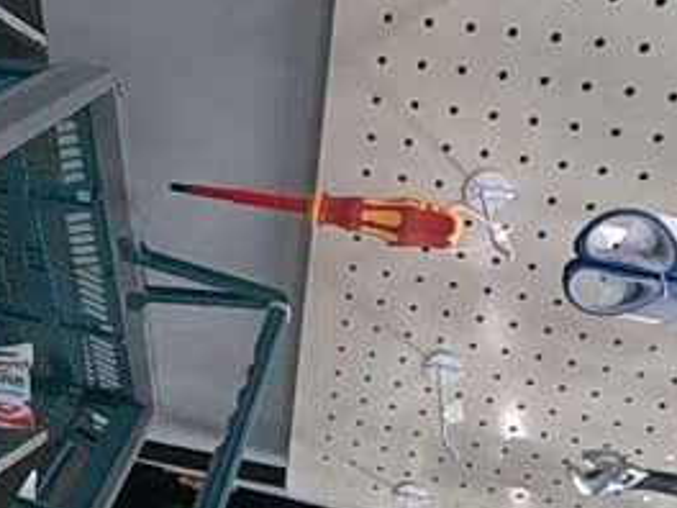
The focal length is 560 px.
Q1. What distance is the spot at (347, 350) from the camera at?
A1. 52.9 cm

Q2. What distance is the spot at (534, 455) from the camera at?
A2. 55.5 cm

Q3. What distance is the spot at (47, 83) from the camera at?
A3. 27.4 cm

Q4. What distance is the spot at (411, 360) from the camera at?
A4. 52.4 cm

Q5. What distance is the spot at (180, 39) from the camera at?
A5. 45.0 cm

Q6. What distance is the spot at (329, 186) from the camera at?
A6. 45.9 cm

